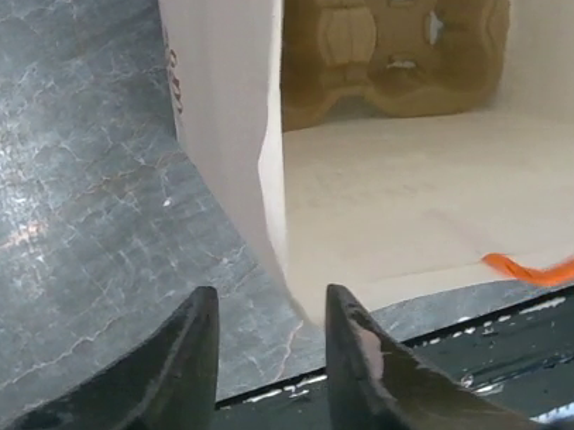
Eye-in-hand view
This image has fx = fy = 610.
which nearer pixel <277, 312> vs pixel <349, 196>: Pixel <349, 196>
pixel <370, 405> z-depth: 0.09 meters
pixel <47, 272> distance from viewpoint: 0.39 meters
which farther pixel <327, 175> vs pixel <547, 378>: Pixel <547, 378>
measured depth of pixel <389, 231>: 0.21 meters
direct distance pixel <277, 312>–pixel <370, 405>: 0.37 meters
